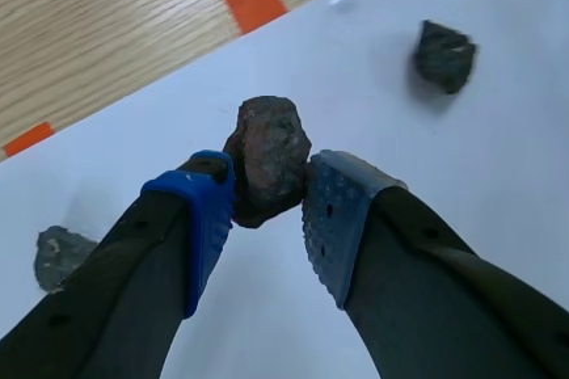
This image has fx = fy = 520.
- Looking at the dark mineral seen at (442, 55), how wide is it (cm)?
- 2.1 cm
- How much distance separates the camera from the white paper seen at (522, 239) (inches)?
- 7.9 in
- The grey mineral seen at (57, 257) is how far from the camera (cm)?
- 17.4 cm
